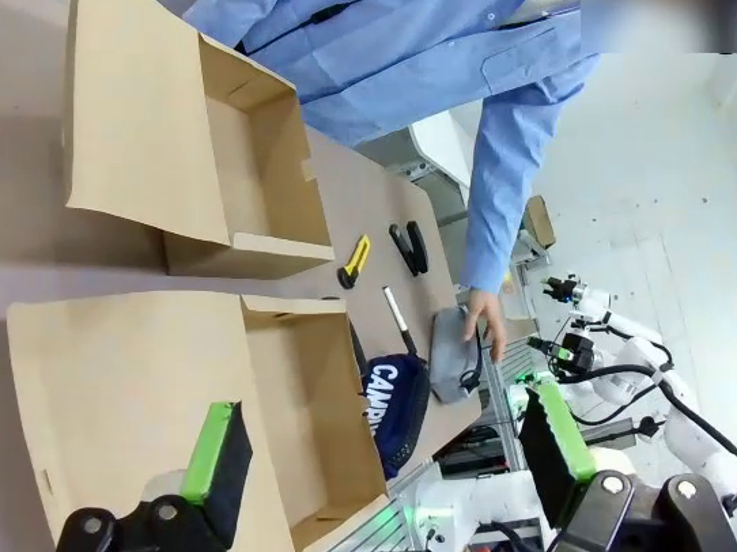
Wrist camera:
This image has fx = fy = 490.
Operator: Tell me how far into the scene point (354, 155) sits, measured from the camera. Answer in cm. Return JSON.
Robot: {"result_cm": 92.5}
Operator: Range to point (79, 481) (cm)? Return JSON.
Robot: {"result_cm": 24.6}
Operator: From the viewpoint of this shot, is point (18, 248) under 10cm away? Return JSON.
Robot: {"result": false}
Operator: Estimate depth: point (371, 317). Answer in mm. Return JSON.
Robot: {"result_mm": 803}
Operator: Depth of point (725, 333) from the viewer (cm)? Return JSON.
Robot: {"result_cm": 257.7}
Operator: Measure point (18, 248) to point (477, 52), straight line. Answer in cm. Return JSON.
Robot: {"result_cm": 65.0}
